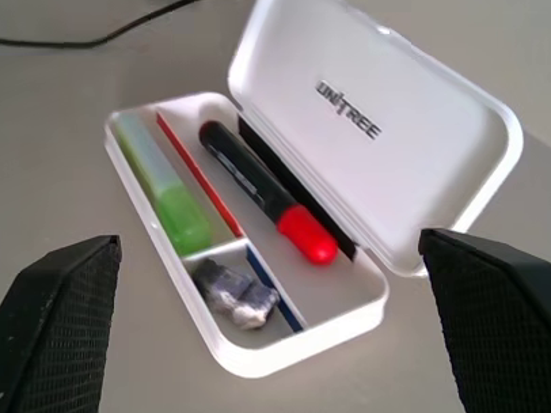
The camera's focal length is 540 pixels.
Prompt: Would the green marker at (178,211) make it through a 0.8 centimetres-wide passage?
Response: no

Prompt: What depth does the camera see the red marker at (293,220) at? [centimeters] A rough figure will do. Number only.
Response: 28

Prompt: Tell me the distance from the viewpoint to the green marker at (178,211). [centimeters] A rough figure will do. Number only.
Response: 28

